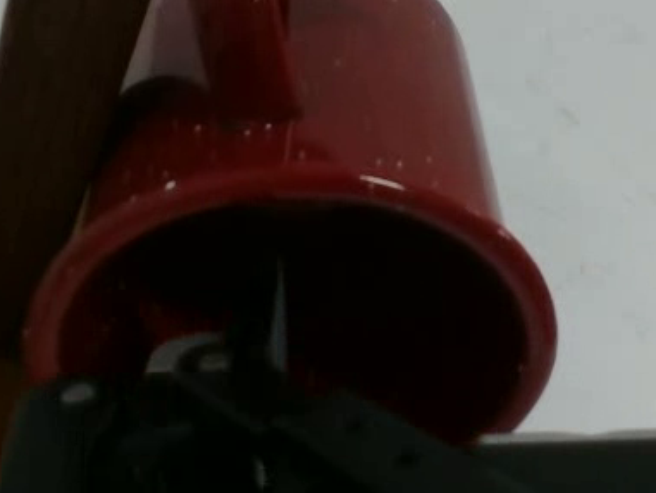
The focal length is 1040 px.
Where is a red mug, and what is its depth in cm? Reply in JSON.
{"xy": [300, 133], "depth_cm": 18.0}
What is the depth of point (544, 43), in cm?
45.8
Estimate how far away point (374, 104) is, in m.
0.192
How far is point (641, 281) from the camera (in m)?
0.379
